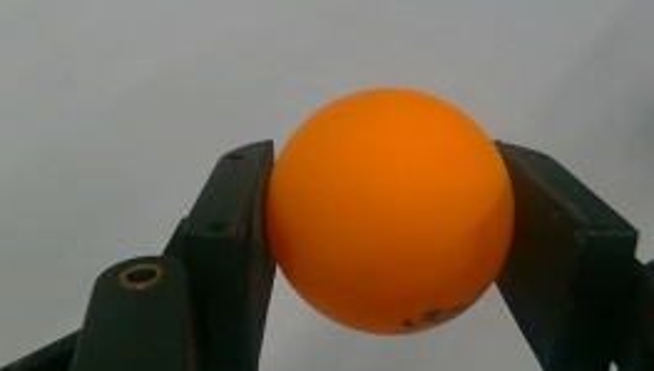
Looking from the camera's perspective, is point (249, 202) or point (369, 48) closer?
point (249, 202)

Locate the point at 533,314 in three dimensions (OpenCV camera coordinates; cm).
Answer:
(3.3, 2.1, 8.6)

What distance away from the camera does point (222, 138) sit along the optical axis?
8.85 inches

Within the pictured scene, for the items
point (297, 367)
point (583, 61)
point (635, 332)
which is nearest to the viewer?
point (635, 332)

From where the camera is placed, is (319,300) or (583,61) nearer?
(319,300)

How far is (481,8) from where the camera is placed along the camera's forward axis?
288 mm

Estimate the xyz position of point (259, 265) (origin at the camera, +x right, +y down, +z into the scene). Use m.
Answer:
(-0.011, 0.013, 0.086)

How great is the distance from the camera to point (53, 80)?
21.7 centimetres

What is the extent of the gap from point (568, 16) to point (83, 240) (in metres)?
0.273

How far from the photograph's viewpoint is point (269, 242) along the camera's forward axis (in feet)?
0.305

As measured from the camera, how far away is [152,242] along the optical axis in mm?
203

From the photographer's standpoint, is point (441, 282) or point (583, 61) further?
point (583, 61)

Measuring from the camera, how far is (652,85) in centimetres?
29.7

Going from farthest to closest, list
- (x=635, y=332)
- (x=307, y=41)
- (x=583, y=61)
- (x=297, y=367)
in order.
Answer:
1. (x=583, y=61)
2. (x=307, y=41)
3. (x=297, y=367)
4. (x=635, y=332)

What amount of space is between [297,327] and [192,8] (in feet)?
0.488

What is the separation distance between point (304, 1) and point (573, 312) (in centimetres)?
21.9

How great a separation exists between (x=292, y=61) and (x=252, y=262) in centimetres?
18.0

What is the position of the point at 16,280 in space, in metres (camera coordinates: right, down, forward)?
(-0.108, 0.033, 0.187)

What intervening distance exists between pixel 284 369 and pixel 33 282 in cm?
9.4

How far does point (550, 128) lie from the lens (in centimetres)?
27.0

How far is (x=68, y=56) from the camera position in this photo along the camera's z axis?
8.75 inches

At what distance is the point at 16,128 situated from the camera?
206mm

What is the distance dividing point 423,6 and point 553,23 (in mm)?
77
